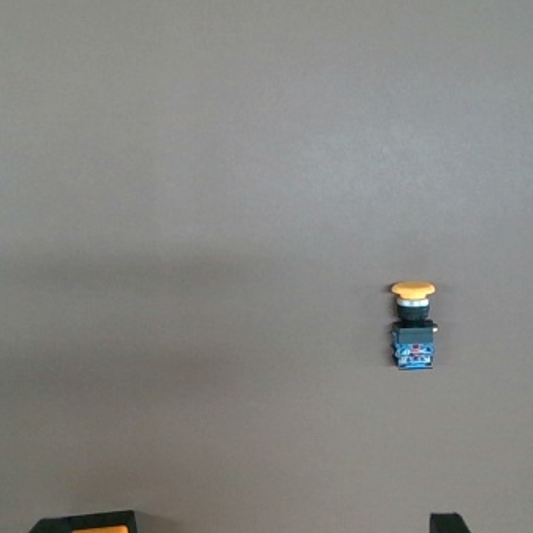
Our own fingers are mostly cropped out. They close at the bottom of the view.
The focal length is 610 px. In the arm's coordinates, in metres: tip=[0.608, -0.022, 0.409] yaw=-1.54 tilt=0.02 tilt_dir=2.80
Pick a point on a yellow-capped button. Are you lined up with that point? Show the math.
Yellow-capped button: at (414, 288)
Going straight down, the gripper lands at: (279, 309)
Error right in the picture ≈ 0.122 m
Error up in the picture ≈ 0.021 m
Picture right, in the arm's axes = (cos(yaw), sin(yaw)) = (cos(-1.54), sin(-1.54)) = (0.031, -1.000)
Picture up, in the arm's axes = (-sin(yaw), cos(yaw)) = (1.000, 0.031)
Move = error right × picture right + error up × picture up = 0.122 × (0.031, -1.000) + 0.021 × (1.000, 0.031) = (0.025, -0.121) m
Target = tip + move = (0.608, -0.022) + (0.025, -0.121) = (0.633, -0.143) m
Distance to move = √(0.025² + (-0.121)²) = 0.124 m
Lined up (within 0.02 m)? 0.124 ≥ 0.02, so no
